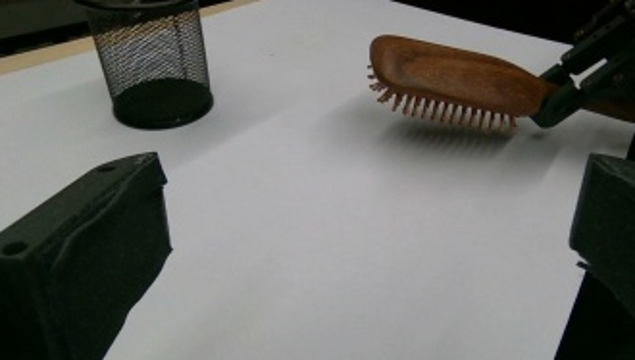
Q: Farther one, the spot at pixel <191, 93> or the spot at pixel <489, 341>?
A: The spot at pixel <191, 93>
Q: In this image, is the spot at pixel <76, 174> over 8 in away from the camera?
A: Yes
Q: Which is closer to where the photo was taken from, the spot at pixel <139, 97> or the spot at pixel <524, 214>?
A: The spot at pixel <524, 214>
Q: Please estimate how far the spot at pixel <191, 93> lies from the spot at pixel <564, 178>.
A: 11.9 in
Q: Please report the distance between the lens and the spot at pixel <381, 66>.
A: 11.8 in
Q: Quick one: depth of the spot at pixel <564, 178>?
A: 12.1 in
